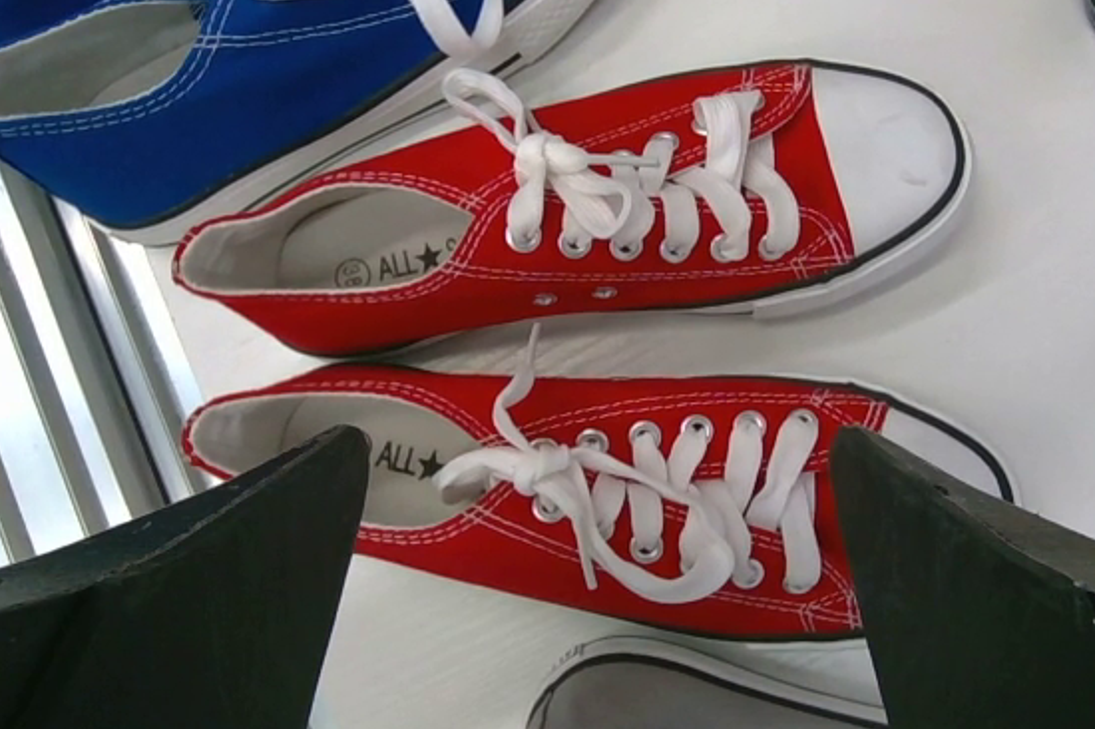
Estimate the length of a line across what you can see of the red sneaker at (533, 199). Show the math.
Real span: about 23.7 cm
Edge pixels: (194, 232), (969, 159)
Span in the image = sqrt((969 - 194)^2 + (232 - 159)^2) = 778 px
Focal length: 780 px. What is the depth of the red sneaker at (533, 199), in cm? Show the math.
Depth = focal length * real span / span in the image = 780 * 23.7 / 778 = 23.8 cm
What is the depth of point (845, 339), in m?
0.285
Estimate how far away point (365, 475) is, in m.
0.152
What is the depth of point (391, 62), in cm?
26.9
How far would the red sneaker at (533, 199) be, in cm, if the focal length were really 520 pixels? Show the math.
Depth = focal length * real span / span in the image = 520 * 23.7 / 778 = 15.8 cm
